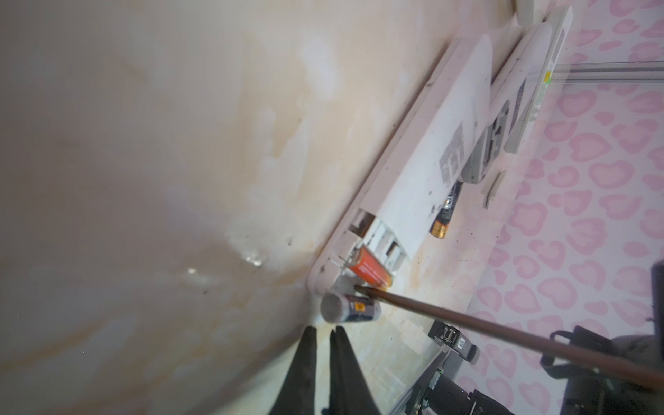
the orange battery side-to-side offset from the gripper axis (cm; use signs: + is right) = 1.7
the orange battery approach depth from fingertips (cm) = 0.9
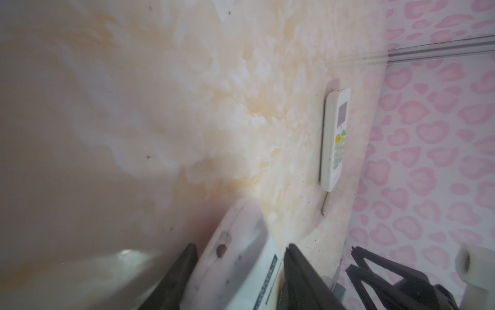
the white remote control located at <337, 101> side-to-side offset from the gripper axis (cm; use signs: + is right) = 11.5
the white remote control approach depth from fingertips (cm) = 14.3
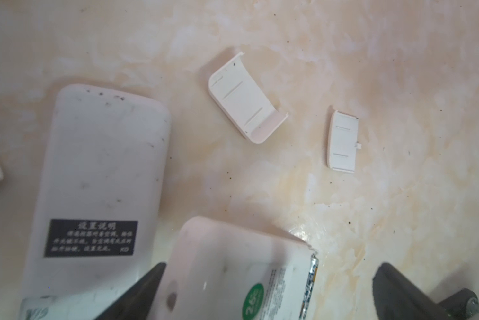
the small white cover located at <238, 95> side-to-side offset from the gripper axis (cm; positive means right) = -2.3
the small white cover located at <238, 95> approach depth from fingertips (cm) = 10.0
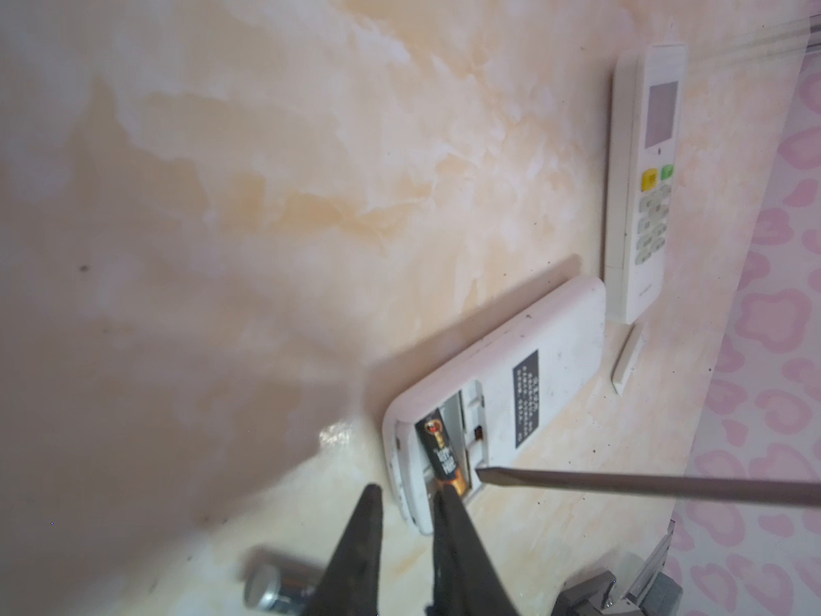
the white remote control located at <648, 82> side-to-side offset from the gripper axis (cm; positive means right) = 11.1
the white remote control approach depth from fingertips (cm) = 11.8
